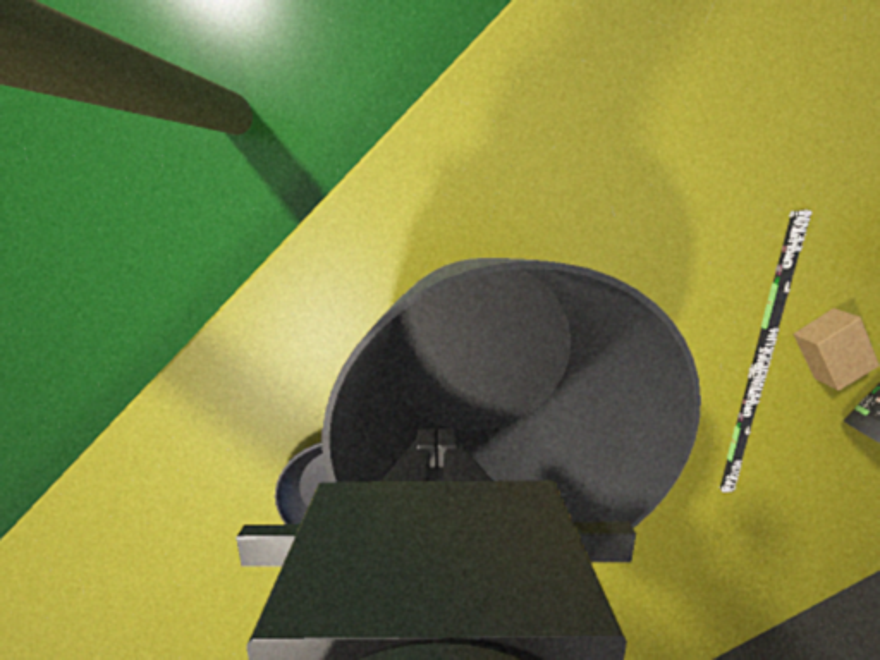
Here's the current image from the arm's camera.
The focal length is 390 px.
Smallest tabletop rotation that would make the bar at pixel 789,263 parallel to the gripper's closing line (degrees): 86
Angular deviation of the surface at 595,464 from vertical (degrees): 11
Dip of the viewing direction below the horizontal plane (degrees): 68
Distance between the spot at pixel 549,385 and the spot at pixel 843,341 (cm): 24
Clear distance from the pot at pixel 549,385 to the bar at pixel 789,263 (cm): 16
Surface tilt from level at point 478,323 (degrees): 0
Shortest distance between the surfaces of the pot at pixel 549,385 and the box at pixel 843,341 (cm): 19
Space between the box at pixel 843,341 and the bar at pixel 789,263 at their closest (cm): 2
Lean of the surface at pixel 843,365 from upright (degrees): 90
